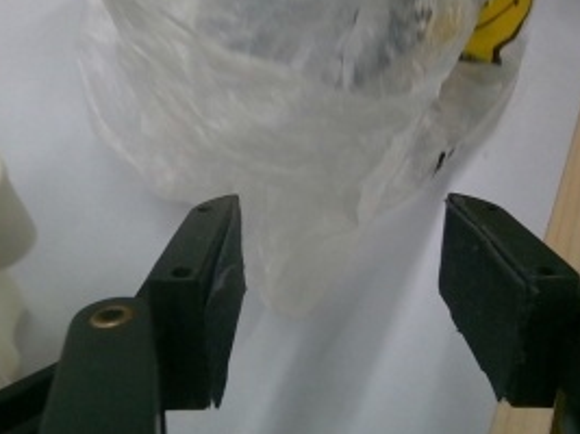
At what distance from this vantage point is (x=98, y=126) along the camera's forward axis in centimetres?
22.1

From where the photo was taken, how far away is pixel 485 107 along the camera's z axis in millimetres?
245

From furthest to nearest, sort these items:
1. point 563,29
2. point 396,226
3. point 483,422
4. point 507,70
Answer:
point 563,29 → point 507,70 → point 396,226 → point 483,422

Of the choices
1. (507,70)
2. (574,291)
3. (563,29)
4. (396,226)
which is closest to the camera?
(574,291)

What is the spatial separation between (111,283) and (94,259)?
1.4 centimetres

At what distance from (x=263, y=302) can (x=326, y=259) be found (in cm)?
3.2

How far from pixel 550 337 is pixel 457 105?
0.623 feet

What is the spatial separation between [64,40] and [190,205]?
143mm

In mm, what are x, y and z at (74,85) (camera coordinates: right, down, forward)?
(-111, -68, 243)

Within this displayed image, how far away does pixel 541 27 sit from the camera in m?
0.314

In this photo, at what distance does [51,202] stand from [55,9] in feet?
0.498

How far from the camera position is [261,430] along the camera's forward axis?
153 mm

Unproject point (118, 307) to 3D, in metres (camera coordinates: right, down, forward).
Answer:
(-0.026, 0.013, 0.071)

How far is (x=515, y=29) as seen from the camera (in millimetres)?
246

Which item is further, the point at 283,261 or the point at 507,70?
the point at 507,70

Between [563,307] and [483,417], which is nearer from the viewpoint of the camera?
[563,307]

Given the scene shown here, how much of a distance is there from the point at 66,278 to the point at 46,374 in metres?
0.119

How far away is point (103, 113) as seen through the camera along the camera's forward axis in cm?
21.9

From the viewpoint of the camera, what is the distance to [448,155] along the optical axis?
0.230 m

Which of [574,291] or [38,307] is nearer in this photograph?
[574,291]

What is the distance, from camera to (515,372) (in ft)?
0.246

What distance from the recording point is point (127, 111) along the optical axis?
21.3 centimetres

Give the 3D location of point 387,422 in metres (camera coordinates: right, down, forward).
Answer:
(0.033, 0.068, 0.158)
